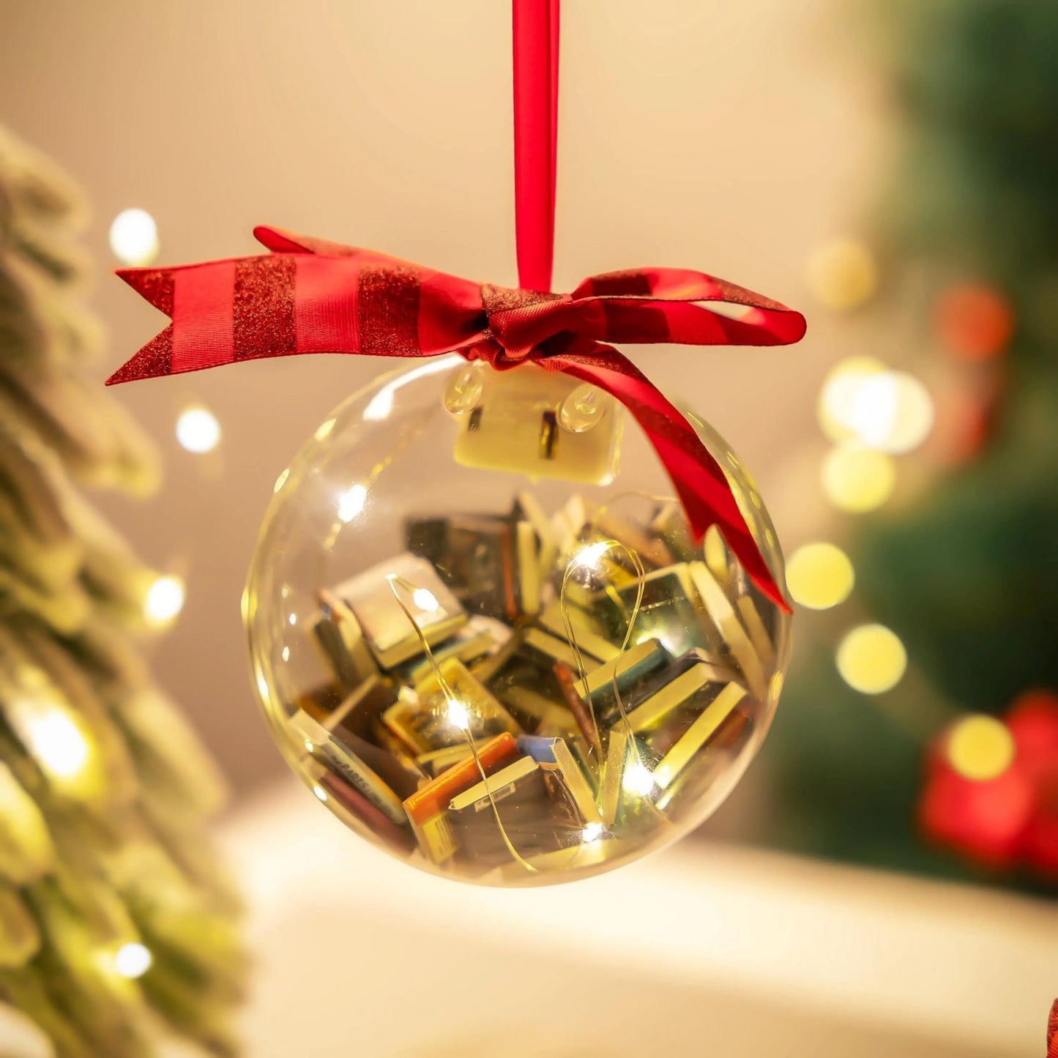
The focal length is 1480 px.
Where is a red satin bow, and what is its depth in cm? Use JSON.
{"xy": [472, 328], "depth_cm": 27.9}
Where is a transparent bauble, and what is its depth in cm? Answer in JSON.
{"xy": [506, 627], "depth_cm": 25.9}
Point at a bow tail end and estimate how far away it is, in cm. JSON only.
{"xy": [676, 457], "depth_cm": 25.9}
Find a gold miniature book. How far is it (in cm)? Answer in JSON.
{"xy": [730, 629], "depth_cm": 27.2}
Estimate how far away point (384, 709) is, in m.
0.266
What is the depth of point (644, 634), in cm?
26.2
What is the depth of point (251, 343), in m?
0.273
